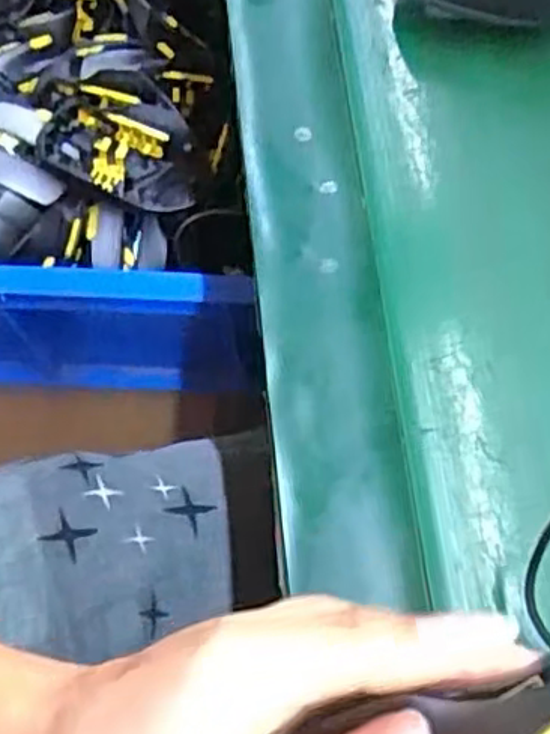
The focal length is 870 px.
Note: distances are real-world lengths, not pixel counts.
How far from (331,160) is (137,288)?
8.16 inches

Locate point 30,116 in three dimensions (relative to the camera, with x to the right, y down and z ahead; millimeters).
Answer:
(-167, -172, 597)

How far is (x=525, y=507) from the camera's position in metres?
0.335

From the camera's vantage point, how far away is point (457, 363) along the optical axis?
357mm

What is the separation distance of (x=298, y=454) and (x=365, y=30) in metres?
0.215

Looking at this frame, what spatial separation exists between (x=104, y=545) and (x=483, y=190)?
0.826ft

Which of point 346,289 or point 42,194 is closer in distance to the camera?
point 346,289

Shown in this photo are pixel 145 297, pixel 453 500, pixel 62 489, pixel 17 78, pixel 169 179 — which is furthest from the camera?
pixel 17 78

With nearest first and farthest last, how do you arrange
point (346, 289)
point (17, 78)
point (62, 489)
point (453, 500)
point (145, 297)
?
point (453, 500), point (346, 289), point (62, 489), point (145, 297), point (17, 78)

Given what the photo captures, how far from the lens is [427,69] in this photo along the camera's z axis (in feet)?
1.333

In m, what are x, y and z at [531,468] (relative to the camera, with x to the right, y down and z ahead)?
(0.103, 0.041, 0.349)

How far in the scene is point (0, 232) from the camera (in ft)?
1.963

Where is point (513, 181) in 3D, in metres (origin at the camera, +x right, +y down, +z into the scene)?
(0.108, -0.084, 0.391)

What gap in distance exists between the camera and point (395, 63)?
0.408m

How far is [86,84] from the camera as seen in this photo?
62.8cm

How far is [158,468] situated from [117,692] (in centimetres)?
27.8

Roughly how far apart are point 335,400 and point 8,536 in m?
0.185

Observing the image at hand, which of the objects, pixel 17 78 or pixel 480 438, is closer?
pixel 480 438

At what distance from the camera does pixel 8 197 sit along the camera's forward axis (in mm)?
598

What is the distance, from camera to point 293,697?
0.654ft

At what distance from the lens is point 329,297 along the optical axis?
1.208 ft

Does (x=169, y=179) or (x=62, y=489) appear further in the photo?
(x=169, y=179)

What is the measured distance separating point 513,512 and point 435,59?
0.702ft
